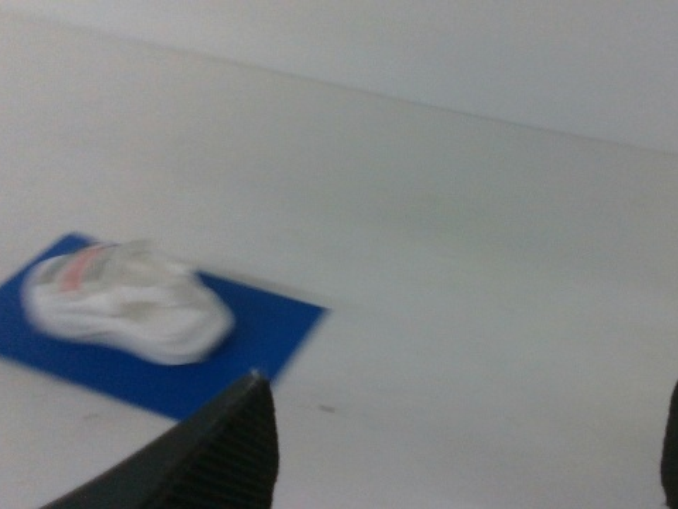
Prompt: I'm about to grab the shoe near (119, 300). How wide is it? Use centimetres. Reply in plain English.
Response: About 6.2 centimetres.

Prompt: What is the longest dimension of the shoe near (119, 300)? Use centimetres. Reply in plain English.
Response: 12.1 centimetres, roughly.

